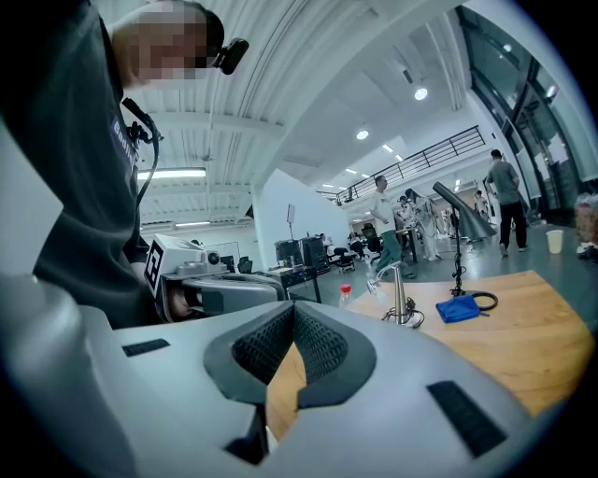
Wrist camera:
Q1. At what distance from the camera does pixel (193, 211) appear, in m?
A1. 3.995 meters

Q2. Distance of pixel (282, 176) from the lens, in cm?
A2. 381.7 centimeters

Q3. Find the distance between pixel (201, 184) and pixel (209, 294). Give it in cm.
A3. 388.3 centimeters

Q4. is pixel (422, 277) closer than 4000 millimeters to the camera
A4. Yes

